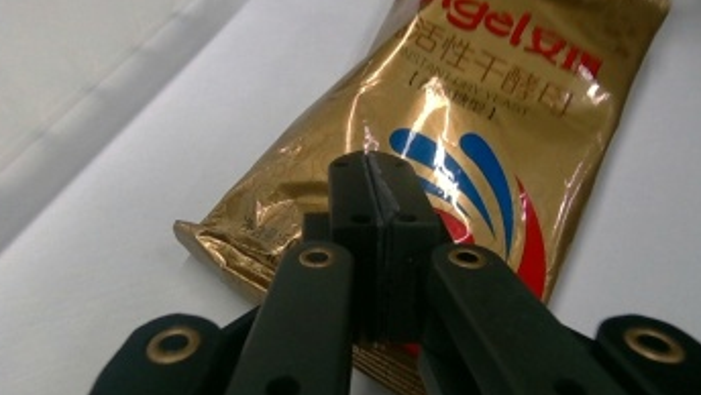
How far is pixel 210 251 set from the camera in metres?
0.104

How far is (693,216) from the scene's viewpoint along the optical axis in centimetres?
14.0

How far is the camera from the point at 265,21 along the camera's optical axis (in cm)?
18.7

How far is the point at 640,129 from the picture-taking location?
0.522ft

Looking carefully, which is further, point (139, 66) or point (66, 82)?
point (139, 66)

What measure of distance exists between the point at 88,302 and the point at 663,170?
18.3 centimetres

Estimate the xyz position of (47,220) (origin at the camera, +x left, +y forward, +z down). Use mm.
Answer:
(93, 132, 7)

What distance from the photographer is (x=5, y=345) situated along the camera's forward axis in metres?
0.112

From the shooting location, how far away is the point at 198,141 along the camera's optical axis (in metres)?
0.151

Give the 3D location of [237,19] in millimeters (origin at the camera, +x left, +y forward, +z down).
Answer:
(48, 187, -76)

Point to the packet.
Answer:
[475,110]

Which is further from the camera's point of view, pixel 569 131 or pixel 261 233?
pixel 569 131

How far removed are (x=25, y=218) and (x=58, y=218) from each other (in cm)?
1.0

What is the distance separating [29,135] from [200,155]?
59mm

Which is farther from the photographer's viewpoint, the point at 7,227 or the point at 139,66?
the point at 139,66

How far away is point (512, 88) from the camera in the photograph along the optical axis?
132mm

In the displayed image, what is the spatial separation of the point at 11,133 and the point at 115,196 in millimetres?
40

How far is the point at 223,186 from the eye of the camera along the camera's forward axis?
141 mm
